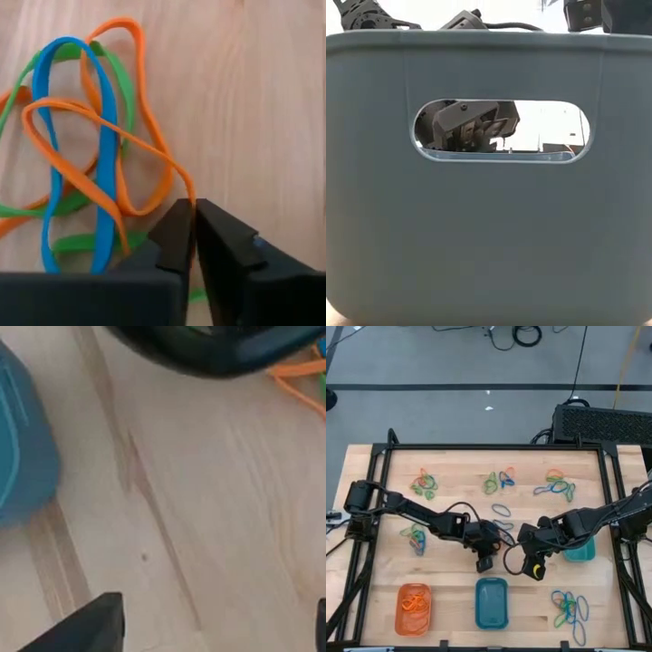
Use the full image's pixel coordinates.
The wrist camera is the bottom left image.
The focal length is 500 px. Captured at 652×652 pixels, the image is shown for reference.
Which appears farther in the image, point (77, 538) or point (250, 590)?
point (77, 538)

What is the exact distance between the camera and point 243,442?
231mm

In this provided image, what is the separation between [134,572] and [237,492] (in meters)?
0.06

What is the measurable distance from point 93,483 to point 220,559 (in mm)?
73

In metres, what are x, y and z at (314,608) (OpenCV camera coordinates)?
(0.069, 0.054, 0.217)

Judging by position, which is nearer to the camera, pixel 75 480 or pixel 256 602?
pixel 256 602

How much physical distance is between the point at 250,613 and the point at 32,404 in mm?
141

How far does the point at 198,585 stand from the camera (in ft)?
0.76

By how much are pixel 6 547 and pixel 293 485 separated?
14.7cm

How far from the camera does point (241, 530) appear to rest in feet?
0.75

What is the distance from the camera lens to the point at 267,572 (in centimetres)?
22.3

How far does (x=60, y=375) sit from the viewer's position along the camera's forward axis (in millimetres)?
257

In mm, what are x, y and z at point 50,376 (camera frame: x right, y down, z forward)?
(-57, -56, 258)

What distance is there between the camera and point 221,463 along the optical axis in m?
0.23

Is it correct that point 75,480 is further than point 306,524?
Yes

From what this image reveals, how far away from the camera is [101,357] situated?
252 millimetres

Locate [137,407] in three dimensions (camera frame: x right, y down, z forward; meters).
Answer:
(-0.012, -0.039, 0.245)

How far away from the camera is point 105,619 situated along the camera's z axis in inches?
3.47

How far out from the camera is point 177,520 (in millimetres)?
236

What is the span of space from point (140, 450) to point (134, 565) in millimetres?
56

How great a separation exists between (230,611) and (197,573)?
0.078ft
